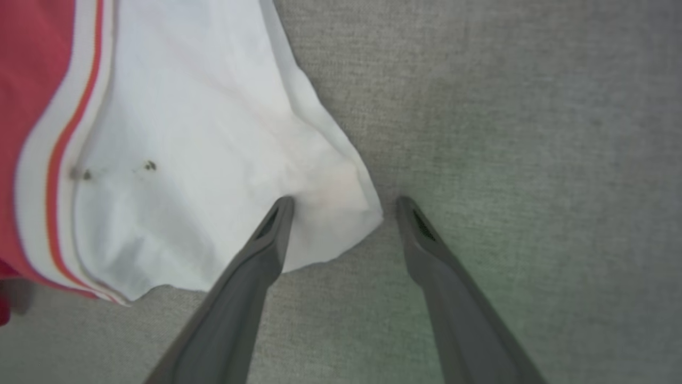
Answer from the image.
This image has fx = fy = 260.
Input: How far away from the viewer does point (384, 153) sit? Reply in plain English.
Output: Point (384, 153) has a depth from the camera of 0.093 metres.
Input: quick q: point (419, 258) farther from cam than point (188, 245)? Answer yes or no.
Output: No
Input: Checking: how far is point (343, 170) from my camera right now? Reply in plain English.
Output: Measured from the camera, point (343, 170) is 0.094 metres away.
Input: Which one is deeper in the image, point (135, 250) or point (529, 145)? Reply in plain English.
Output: From the camera's viewpoint, the farther of point (529, 145) and point (135, 250) is point (135, 250).
